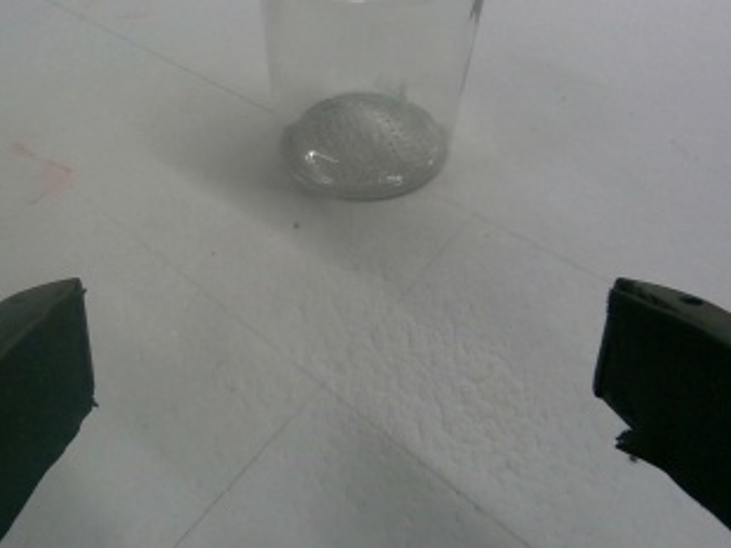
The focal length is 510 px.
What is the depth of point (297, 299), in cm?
17.9
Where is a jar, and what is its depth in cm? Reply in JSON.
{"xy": [367, 41], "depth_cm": 15.8}
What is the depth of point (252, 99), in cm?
25.4
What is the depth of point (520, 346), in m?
0.16
